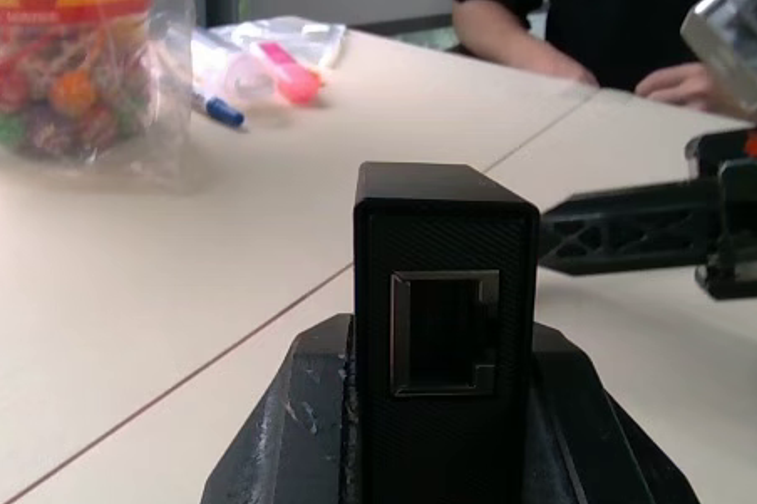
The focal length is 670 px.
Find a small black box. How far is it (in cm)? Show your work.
Position in the image: (439, 434)
Edges: (357, 411), (525, 411)
Size in pixels = 525 − 357 = 168 px
True size ≈ 1.9 cm
Depth = focal length × true size / size in pixels = 670 × 1.9 / 168 = 7.6 cm
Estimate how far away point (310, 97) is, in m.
0.501
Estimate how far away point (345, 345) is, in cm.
8.1
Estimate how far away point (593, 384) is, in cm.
7.4
